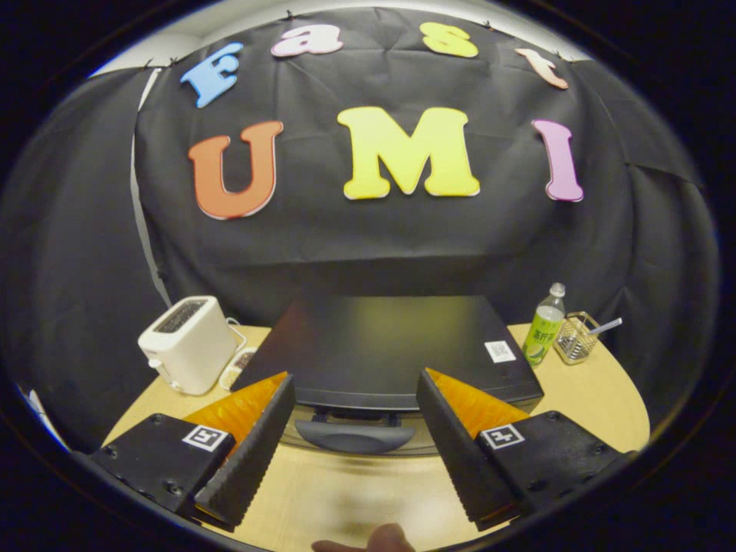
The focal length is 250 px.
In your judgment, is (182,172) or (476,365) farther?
(182,172)

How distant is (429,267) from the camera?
63.3 cm

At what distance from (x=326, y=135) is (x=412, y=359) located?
1.983ft

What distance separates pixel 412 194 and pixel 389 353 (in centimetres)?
46.2

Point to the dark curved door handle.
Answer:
(354, 435)

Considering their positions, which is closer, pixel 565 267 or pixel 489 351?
pixel 489 351

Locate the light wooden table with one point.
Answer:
[596,399]

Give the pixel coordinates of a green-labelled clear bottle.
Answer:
[543,326]

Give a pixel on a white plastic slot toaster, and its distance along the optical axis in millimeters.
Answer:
(188, 344), 356 millimeters

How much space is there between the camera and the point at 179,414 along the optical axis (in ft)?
0.980

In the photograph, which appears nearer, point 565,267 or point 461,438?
point 461,438

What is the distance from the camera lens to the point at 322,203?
585 mm

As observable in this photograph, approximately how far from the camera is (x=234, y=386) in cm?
21.5

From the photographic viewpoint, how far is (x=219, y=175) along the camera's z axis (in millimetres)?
550

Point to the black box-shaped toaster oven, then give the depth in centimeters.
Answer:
[388, 349], 27.1 centimeters

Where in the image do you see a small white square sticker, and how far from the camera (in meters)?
[500, 351], 0.241 meters

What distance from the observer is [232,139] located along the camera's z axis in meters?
0.515

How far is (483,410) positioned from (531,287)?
0.726 meters

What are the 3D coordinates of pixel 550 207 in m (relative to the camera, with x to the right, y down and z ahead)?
(0.540, -0.232, 0.546)

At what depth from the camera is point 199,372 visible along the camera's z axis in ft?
1.228

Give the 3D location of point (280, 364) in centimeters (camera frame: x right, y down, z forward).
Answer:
(-9.9, 11.5, 25.0)

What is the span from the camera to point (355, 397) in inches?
8.09

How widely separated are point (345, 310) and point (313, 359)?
0.119 metres
